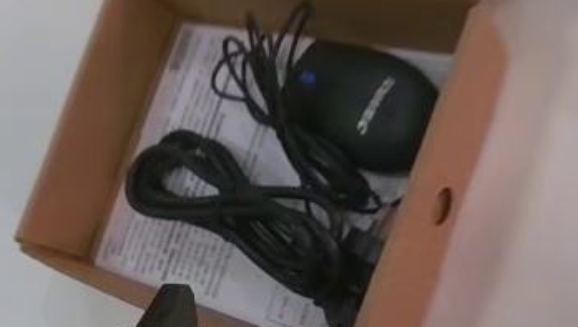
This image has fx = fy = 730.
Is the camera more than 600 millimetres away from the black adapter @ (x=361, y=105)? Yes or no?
no
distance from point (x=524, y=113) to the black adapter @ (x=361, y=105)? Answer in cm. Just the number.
7.9
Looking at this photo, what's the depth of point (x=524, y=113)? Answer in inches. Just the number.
13.6
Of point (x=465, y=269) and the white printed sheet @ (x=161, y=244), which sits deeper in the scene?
white printed sheet @ (x=161, y=244)
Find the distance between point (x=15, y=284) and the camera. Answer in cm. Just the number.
49.9
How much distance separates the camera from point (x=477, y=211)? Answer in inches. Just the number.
13.5
